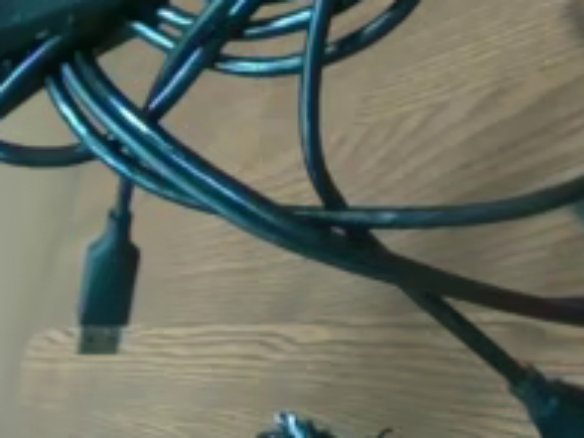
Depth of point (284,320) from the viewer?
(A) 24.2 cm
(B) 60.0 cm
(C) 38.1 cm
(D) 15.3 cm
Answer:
(B) 60.0 cm
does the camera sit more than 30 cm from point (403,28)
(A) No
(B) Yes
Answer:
(B) Yes
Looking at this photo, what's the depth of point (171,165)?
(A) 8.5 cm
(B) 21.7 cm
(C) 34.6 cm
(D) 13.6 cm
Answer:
(B) 21.7 cm
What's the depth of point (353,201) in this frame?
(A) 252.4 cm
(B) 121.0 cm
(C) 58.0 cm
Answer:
(C) 58.0 cm
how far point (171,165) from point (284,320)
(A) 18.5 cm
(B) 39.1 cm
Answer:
(B) 39.1 cm
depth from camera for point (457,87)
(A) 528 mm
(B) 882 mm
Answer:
(A) 528 mm
